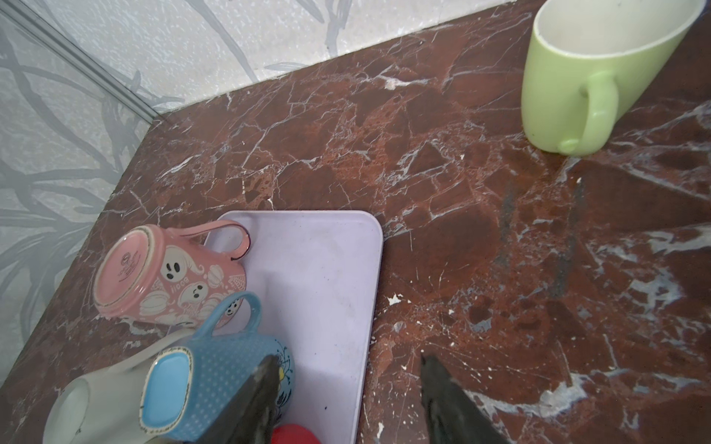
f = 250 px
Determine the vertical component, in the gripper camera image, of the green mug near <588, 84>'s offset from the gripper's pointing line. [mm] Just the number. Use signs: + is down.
-90
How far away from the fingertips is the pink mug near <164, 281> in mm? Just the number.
216
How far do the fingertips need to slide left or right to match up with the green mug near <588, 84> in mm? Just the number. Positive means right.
162
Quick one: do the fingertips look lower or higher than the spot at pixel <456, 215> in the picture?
lower
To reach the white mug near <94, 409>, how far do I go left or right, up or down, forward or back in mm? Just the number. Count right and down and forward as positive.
-203, 131, 59
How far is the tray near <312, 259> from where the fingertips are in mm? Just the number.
208
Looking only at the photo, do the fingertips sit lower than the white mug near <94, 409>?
no
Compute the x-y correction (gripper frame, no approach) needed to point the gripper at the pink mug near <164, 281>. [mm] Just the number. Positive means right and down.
-166, 61
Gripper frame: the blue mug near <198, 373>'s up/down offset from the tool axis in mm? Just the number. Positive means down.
81
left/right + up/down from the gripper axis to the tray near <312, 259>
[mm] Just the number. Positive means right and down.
-37, 83
